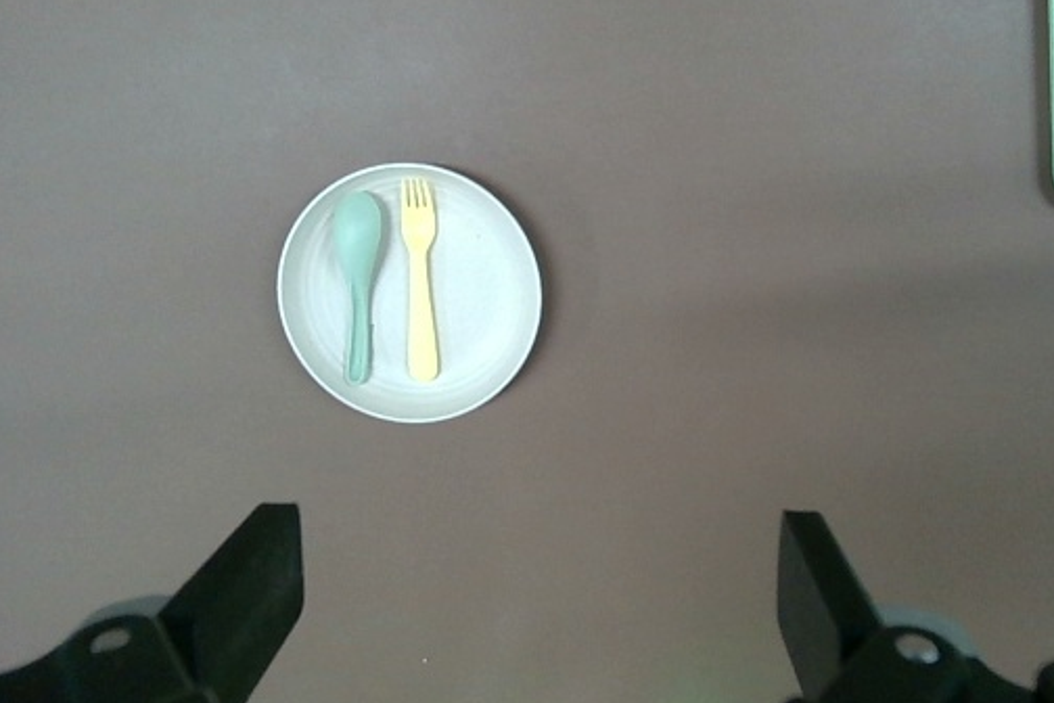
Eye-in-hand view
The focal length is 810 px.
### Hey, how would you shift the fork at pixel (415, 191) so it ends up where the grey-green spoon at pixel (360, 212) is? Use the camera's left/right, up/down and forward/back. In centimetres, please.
3.8 cm to the left, then 1.6 cm down, then 0.9 cm back

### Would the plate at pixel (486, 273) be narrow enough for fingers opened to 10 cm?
No

